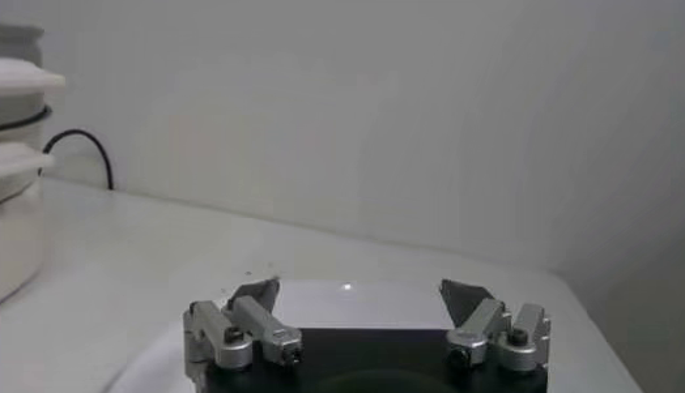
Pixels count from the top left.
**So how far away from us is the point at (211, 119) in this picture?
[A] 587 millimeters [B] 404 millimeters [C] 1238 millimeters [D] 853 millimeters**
A

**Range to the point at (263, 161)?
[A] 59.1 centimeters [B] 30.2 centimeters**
A

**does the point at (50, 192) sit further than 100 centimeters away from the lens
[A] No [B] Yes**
A

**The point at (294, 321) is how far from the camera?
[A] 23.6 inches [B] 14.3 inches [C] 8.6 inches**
B

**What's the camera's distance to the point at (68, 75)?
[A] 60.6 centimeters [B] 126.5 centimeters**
A

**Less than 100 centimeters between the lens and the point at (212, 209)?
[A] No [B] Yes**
B

